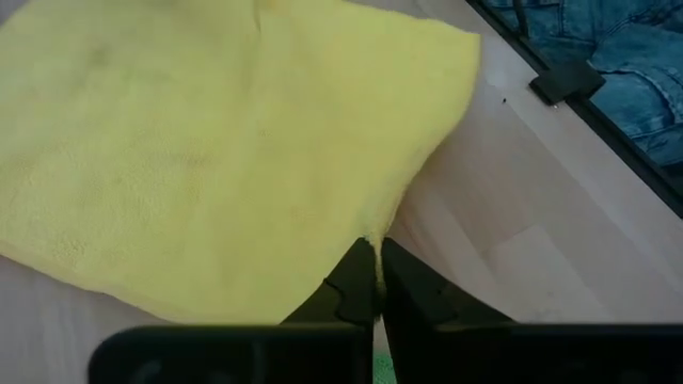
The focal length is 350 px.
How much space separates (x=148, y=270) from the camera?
188mm

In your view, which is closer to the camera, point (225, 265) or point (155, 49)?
point (225, 265)

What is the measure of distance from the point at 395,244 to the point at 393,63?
181 millimetres

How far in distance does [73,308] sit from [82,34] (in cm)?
20.1

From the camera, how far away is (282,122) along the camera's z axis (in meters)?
0.23

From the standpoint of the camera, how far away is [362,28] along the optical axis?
0.26 meters

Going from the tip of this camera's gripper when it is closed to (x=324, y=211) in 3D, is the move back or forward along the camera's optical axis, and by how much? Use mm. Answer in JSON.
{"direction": "forward", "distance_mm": 89}

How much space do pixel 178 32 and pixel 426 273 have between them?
0.27 m

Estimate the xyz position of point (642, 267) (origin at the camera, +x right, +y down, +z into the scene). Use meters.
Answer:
(0.186, 0.045, 0.213)

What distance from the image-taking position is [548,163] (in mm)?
244

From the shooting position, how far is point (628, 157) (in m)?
0.25

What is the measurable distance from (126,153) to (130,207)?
0.126 ft

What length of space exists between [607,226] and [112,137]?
0.33m

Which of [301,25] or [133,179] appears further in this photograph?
[301,25]

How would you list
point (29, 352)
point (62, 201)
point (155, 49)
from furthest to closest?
point (155, 49)
point (62, 201)
point (29, 352)

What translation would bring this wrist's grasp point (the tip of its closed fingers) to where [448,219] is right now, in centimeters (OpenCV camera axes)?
(5.7, -0.4, 11.1)

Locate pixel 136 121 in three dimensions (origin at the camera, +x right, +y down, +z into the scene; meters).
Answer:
(-0.137, -0.049, 0.225)

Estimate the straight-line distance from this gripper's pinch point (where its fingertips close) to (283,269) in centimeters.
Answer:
9.3

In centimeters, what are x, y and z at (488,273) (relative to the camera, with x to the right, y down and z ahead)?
(8.6, 4.7, 20.6)

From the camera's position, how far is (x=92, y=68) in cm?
24.2

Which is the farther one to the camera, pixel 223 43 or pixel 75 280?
pixel 223 43

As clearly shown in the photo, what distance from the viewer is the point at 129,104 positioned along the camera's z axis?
230 mm

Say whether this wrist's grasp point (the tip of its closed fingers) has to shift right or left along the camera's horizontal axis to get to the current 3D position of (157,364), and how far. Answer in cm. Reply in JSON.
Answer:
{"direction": "left", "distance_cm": 3.0}

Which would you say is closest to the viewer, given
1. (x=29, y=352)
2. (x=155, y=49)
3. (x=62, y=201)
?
(x=29, y=352)

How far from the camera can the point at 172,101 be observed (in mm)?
232

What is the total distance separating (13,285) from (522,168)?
1.050 feet

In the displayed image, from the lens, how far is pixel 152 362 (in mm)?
36
